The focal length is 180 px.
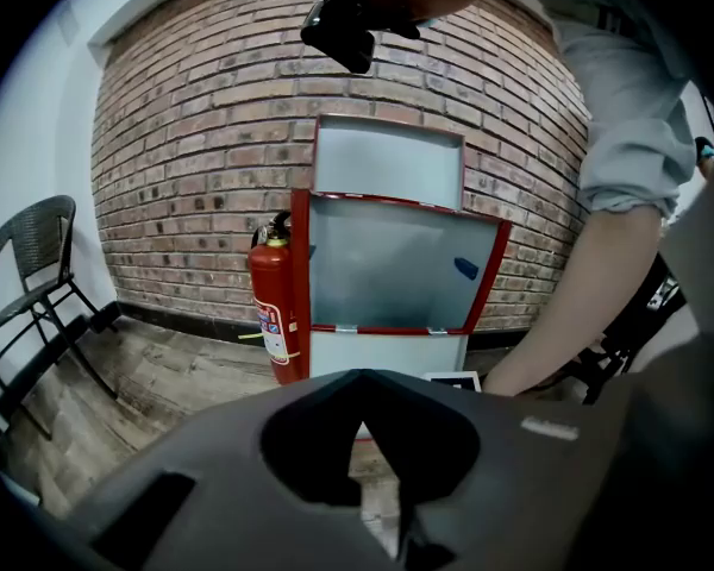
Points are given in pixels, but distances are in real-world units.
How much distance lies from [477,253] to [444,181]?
8.58 inches

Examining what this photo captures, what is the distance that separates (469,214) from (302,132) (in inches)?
16.33

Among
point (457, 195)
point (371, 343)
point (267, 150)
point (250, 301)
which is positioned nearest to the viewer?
point (371, 343)

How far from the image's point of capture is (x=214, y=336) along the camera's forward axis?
57.8 centimetres

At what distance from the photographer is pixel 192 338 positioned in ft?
1.845

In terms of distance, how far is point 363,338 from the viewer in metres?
0.309

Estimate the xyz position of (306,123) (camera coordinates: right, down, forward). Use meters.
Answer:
(-0.118, -0.382, 0.327)

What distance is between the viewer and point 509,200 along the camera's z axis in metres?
0.418

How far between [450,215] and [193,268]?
30.69 inches

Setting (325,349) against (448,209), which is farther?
(448,209)

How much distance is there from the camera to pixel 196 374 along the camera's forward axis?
445mm

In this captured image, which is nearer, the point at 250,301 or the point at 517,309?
the point at 250,301

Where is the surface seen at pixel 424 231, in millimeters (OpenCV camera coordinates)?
(161, -130, 406)

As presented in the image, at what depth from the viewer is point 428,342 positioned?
0.331 m

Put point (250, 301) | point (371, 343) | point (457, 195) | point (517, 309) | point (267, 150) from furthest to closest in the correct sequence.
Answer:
point (517, 309)
point (250, 301)
point (457, 195)
point (267, 150)
point (371, 343)

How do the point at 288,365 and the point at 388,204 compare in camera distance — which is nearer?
the point at 388,204

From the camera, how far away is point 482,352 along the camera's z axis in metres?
0.664

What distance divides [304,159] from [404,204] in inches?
10.23

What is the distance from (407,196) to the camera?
1.315 feet

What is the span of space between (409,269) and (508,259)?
39.5cm

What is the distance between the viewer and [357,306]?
0.490 metres

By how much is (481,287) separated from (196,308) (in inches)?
34.62

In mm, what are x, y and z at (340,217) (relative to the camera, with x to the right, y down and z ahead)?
(-36, -154, 388)
